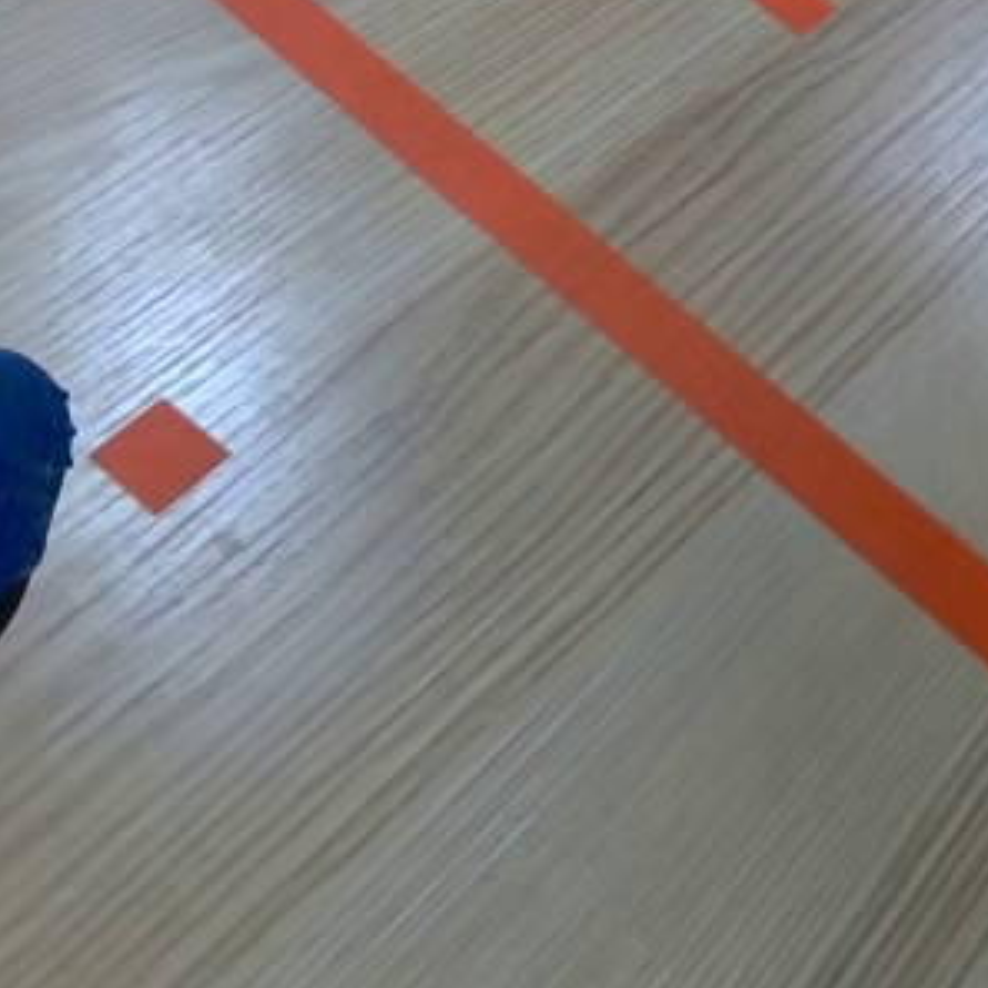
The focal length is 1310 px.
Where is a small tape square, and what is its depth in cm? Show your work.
Position in the image: (164, 457)
Edge pixels: (123, 492), (191, 424)
Apparent size = sqrt((191 - 123)**2 + (492 - 424)**2) = 96 px
Physical size ~ 1.9 cm
Distance from the camera = focal length * physical size / apparent size = 1310 * 1.9 / 96 = 25.9 cm
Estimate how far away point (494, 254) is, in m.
0.30
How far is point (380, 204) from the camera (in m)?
0.30
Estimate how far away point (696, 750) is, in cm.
24.4
